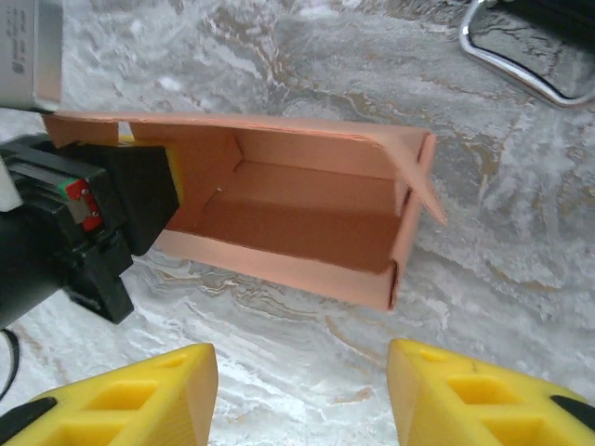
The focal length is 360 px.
Tell me the along-axis distance from the gripper's tips to the paper box located at (307, 228).
Options: 0.57m | 0.37m | 0.24m | 0.15m
0.15m
